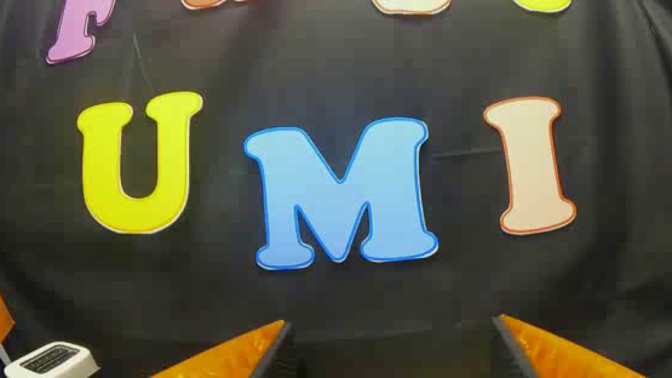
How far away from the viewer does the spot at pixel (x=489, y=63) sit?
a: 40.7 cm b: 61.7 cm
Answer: b
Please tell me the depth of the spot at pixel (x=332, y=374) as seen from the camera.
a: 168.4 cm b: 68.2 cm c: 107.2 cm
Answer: b
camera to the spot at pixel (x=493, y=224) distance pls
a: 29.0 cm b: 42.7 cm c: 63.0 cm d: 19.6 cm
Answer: c
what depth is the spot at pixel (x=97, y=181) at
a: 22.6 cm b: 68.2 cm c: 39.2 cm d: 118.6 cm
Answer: b
